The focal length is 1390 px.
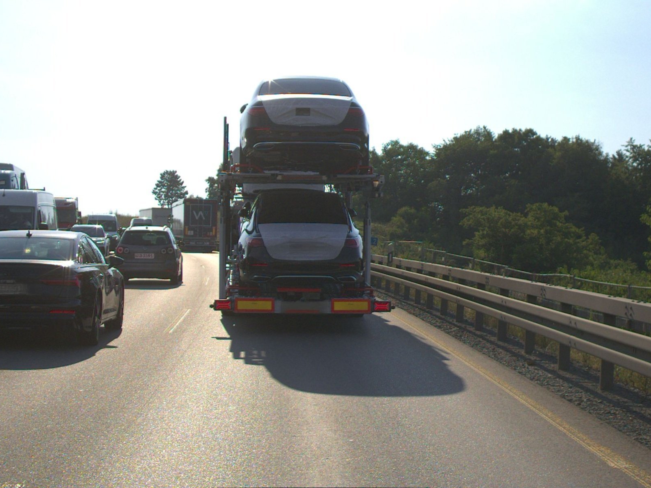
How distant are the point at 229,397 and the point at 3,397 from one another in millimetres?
1995

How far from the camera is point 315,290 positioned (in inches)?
828

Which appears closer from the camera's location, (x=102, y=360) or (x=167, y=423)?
(x=167, y=423)

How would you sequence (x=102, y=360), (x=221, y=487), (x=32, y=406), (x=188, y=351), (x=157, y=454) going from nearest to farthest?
(x=221, y=487), (x=157, y=454), (x=32, y=406), (x=102, y=360), (x=188, y=351)

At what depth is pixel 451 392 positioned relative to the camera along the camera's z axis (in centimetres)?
1301

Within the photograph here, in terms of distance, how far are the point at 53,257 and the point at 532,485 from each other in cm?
940

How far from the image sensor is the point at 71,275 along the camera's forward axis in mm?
16034

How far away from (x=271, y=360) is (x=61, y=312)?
2.47 meters

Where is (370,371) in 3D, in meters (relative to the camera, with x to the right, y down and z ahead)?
(0.48, 1.36, 14.93)

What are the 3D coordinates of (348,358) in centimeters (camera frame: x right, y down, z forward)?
(27, 134, 1633)

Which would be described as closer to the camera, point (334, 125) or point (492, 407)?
point (492, 407)

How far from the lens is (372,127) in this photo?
19.4 meters

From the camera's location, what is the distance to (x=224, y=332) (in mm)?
19823

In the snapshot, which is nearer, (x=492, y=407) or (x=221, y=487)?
(x=221, y=487)

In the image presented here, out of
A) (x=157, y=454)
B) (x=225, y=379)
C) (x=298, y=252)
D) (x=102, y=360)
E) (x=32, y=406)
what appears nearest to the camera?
(x=157, y=454)

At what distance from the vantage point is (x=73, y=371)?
1451cm

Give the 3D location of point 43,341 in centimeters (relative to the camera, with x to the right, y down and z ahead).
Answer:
(-325, 112, 1606)

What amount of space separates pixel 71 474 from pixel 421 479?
2.14 metres

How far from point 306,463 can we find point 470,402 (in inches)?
142

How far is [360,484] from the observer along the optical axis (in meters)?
8.31

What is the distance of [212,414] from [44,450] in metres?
2.28

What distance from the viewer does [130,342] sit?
18.3 metres

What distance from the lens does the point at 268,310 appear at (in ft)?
63.8
